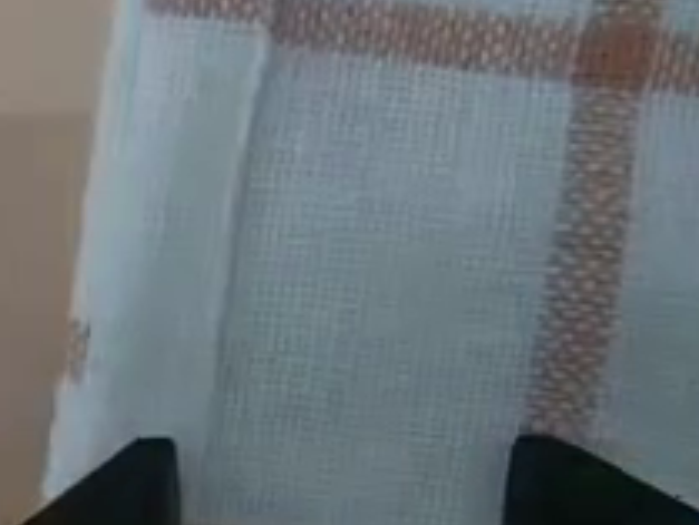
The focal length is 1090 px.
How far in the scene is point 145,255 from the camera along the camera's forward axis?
9.9cm

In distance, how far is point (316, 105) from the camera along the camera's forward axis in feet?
0.331

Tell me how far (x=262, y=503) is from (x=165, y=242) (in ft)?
0.084

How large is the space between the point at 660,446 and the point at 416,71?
0.134ft

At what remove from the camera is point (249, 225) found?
10.0 cm

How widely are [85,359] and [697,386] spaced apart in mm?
56

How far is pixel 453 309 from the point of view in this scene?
0.101m

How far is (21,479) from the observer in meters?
0.108

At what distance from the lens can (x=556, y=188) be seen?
101mm

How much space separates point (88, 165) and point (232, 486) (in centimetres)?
3.6

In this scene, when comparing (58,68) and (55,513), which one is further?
(58,68)

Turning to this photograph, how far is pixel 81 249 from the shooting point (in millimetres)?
101

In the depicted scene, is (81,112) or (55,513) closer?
(55,513)

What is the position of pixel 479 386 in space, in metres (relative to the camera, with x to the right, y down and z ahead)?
(0.012, 0.011, 0.101)

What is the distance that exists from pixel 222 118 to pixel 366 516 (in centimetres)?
3.9

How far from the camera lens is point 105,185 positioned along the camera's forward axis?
0.100 metres

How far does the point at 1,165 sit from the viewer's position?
111mm

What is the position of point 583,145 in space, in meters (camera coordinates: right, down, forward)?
(0.021, -0.011, 0.101)

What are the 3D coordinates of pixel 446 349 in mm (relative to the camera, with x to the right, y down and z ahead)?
(9, 8, 100)
